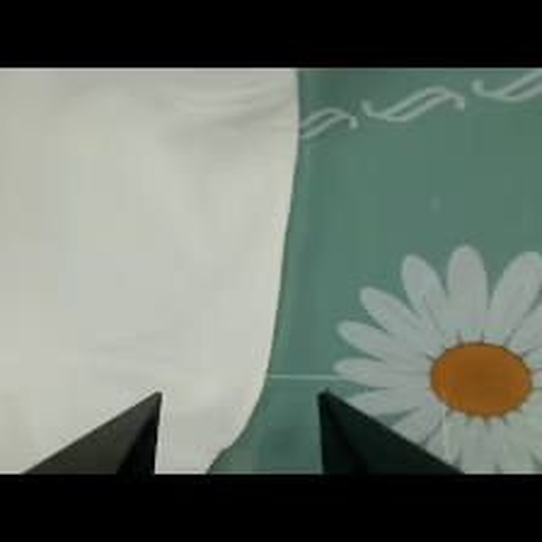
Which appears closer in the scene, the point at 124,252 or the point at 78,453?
the point at 78,453

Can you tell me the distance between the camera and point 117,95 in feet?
0.792

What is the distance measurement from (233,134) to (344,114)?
47 mm

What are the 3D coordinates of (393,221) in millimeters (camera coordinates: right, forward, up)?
(64, 223, 32)

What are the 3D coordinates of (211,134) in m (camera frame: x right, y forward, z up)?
(-0.010, 0.234, 0.071)

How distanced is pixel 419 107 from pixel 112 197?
0.146 m

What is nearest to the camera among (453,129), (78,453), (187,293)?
(78,453)

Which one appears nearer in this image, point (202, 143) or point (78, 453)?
point (78, 453)

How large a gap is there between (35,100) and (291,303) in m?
0.152

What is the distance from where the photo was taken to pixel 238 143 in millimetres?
232

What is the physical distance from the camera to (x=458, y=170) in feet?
0.669

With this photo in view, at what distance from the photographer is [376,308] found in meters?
0.247

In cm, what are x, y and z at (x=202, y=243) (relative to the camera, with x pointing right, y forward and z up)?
(-1.6, 26.4, 2.8)

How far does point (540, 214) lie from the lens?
7.92 inches

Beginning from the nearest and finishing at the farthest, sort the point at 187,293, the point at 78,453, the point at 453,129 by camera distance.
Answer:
the point at 78,453, the point at 453,129, the point at 187,293

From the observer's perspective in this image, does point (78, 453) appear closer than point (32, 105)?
Yes

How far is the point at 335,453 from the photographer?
0.576 feet

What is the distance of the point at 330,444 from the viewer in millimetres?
181

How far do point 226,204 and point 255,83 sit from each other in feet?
0.177

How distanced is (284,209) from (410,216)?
0.171ft

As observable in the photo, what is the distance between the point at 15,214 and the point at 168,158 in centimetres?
10.4

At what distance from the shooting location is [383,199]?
0.722 feet

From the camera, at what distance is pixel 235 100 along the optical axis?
0.222 m
